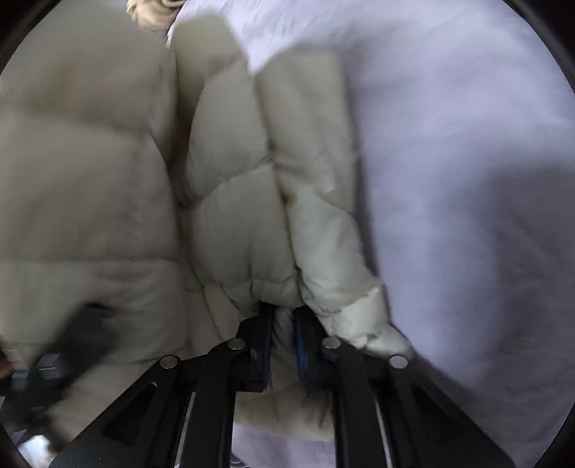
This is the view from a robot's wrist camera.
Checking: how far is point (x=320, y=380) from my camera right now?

2.4 in

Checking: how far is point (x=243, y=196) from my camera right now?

3.0 in

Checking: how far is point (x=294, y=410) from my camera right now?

3.2 in

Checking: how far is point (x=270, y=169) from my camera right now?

2.7 in

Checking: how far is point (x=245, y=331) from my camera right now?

3.2 in

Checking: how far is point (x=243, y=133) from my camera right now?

2.5 in

